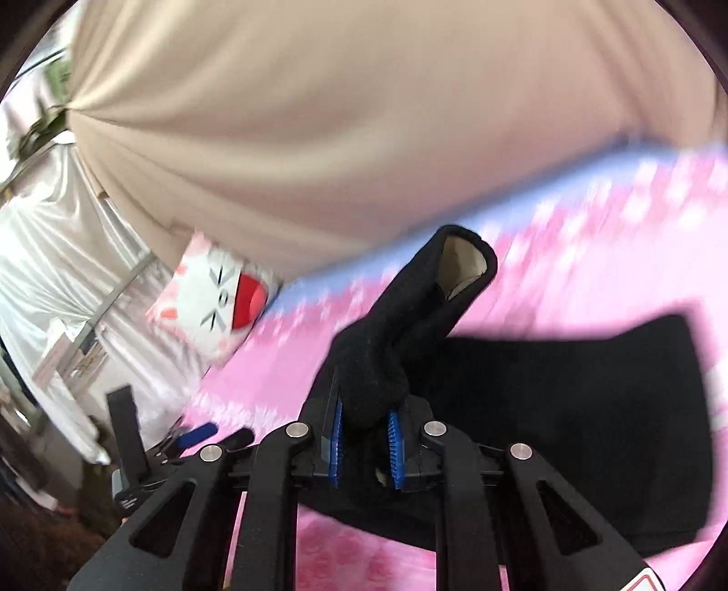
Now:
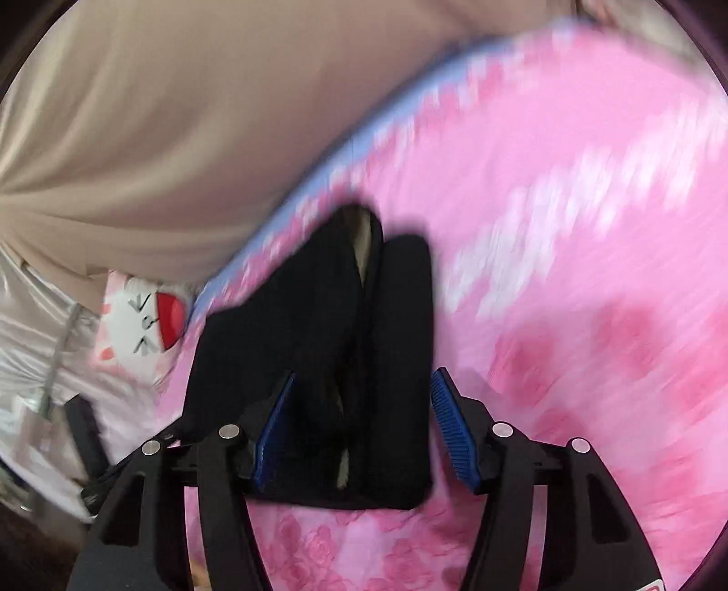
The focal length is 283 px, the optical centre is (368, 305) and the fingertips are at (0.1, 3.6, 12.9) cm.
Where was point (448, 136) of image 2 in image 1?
[620, 250]
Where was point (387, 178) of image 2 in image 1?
[555, 272]
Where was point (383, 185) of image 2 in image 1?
[551, 279]
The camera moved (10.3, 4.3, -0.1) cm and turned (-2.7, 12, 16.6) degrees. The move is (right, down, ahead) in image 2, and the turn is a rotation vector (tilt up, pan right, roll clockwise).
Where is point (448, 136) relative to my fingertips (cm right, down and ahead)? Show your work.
Same point in image 1: (620, 250)
Lens distortion: too large to triangulate
Depth by eye ≈ 23.5 cm
Right of the camera ≈ 7.9 cm
Down from the camera ≈ -16.8 cm
Offset = (right, down, depth) − fingertips = (7.9, -16.8, 23.5) − (0.1, 3.6, 12.9) = (7.8, -20.4, 10.6) cm
Is that point where the fingertips would close? no
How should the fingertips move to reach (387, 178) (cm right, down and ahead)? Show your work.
Same point in image 1: (555, 272)
Lens distortion: too large to triangulate
Depth by eye ≈ 27.6 cm
Right of the camera ≈ 2.0 cm
Down from the camera ≈ -13.4 cm
Offset = (right, down, depth) − fingertips = (2.0, -13.4, 27.6) − (0.1, 3.6, 12.9) = (1.9, -17.0, 14.7) cm
Is that point where the fingertips would close? no
